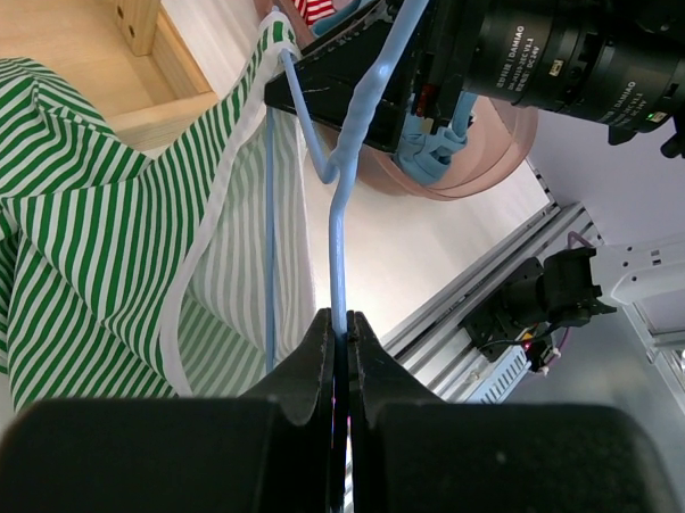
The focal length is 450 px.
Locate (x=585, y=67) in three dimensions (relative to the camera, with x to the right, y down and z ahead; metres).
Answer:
(0.116, -0.090, 0.207)

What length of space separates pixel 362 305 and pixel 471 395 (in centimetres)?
18.7

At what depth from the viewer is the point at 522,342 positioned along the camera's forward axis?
606 mm

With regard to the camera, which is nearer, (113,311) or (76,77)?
(113,311)

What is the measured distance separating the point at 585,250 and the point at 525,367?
19.3 centimetres

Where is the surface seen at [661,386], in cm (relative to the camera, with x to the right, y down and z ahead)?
(57.9, 23.5, 78.2)

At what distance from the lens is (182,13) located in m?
0.510

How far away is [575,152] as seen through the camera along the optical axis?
777mm

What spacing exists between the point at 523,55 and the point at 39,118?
0.337 metres

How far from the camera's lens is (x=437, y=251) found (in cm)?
60.1

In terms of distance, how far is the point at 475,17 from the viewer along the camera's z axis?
19.3 cm

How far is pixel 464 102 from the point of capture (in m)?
0.558

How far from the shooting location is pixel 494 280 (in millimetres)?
631

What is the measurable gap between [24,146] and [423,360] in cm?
44.4

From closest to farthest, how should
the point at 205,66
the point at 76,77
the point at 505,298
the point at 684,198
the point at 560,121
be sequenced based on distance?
the point at 76,77 < the point at 205,66 < the point at 505,298 < the point at 684,198 < the point at 560,121

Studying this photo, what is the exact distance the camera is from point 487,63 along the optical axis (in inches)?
8.37

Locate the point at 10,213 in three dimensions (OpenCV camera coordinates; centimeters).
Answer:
(-23.6, -3.1, 31.7)

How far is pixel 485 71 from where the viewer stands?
21.6cm

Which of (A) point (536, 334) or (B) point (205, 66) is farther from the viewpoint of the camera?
(A) point (536, 334)

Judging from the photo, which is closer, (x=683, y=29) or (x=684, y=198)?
(x=683, y=29)

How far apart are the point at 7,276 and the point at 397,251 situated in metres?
0.397

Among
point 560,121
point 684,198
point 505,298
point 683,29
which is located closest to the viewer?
point 683,29

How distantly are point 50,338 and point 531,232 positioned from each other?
663mm
